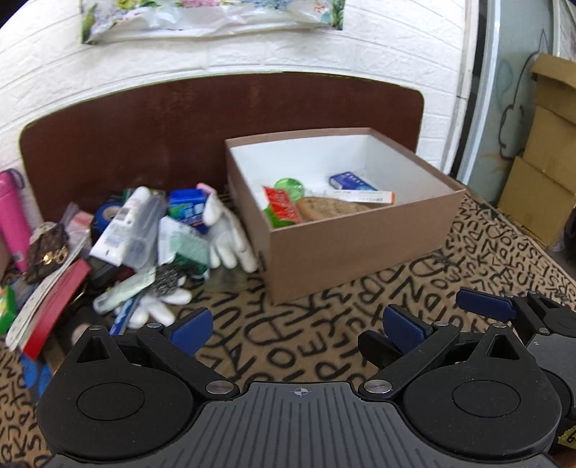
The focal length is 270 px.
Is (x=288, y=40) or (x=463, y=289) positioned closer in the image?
(x=463, y=289)

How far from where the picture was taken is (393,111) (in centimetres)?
51.9

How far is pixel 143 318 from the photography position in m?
0.268

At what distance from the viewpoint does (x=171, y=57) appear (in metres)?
0.324

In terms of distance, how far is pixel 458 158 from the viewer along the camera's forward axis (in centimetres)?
76.7

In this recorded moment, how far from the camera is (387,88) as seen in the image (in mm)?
482

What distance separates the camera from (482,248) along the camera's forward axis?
16.99 inches

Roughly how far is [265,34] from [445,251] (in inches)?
19.41

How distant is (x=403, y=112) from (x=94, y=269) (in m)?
0.652

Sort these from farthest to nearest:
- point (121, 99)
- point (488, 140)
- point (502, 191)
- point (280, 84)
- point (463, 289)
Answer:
point (502, 191) → point (488, 140) → point (280, 84) → point (121, 99) → point (463, 289)

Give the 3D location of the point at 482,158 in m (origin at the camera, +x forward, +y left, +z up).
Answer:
(0.814, -0.696, 0.330)

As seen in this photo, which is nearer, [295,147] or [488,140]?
[295,147]

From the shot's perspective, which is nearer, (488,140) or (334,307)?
(334,307)

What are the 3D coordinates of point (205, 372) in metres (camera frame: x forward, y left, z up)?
(0.067, 0.027, -0.036)

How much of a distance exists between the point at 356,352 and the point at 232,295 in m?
0.164

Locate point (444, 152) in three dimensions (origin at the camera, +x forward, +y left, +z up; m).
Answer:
(0.730, -0.460, 0.292)

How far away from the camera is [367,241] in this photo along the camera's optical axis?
1.015ft

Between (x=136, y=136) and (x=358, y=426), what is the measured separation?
0.472 meters

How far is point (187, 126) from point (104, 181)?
179 millimetres

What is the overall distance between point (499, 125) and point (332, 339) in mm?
1044

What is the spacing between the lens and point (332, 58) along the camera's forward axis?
17.29 inches

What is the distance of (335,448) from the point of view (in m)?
0.041

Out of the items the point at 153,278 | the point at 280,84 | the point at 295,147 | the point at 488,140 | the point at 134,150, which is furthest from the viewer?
the point at 488,140
